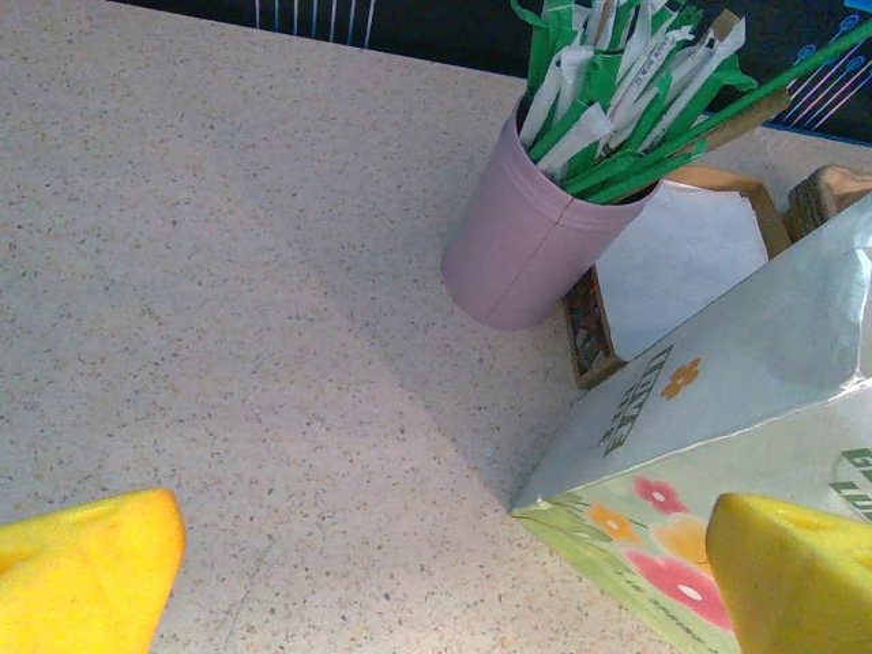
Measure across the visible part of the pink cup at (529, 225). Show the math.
Real size ~ 9.5 cm
Edge pixels: (474, 192), (592, 263)
Size in the image = sqrt((592 - 474)**2 + (263 - 192)**2) = 138 px
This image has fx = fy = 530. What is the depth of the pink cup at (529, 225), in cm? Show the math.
Depth = focal length * real size / size in the image = 530 * 9.5 / 138 = 36.5 cm
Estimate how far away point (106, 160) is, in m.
0.412
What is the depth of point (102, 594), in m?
0.074
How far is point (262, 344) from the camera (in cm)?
37.5
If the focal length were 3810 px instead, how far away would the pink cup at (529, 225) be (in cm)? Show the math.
Depth = focal length * real size / size in the image = 3810 * 9.5 / 138 = 262.3 cm
